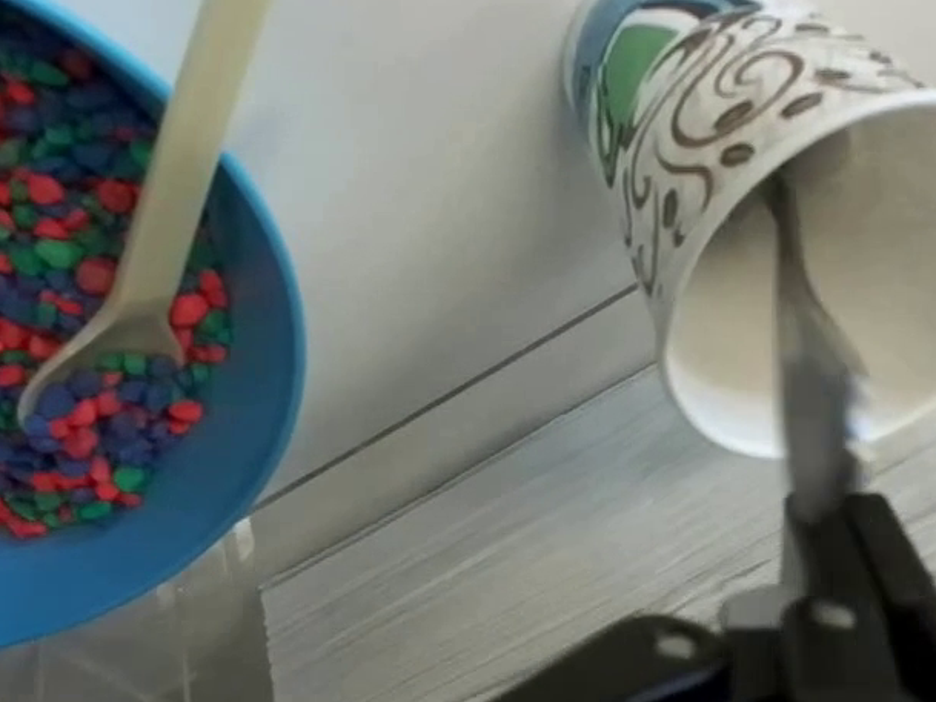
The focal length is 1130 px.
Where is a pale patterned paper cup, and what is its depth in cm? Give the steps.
Location: (723, 86)
Opposite edges: (674, 396), (867, 41)
Apparent size = sqrt((867 - 674)^2 + (396 - 41)^2) = 404 px
Real size ≈ 7.9 cm
Depth = focal length * real size / apparent size = 1130 * 7.9 / 404 = 22.1 cm
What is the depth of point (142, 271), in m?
0.22
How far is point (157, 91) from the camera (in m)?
0.20
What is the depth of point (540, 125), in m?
0.30
